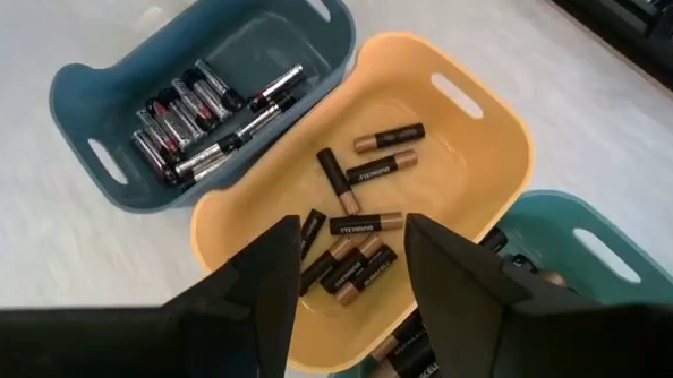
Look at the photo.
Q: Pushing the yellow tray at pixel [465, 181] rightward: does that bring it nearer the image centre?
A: no
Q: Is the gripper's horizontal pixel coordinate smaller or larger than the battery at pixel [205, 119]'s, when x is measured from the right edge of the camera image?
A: smaller
